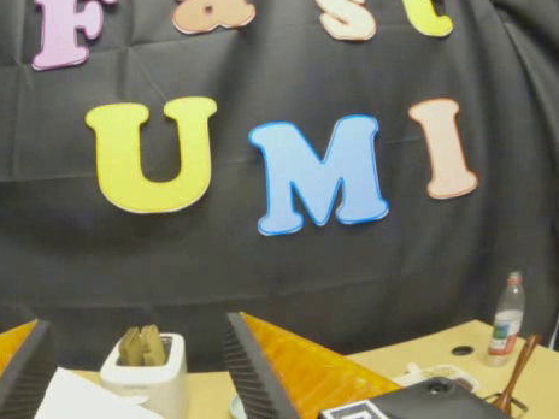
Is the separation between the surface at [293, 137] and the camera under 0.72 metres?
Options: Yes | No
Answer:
No
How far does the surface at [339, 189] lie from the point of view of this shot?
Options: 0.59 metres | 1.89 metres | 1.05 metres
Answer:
1.05 metres
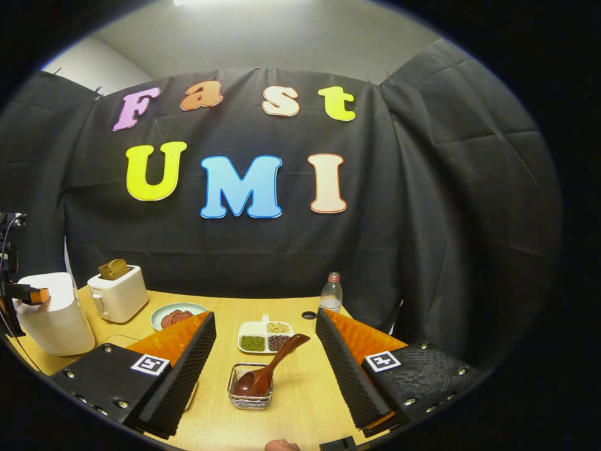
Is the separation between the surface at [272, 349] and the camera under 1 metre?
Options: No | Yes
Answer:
Yes
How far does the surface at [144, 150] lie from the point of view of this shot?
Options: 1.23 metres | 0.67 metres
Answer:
0.67 metres
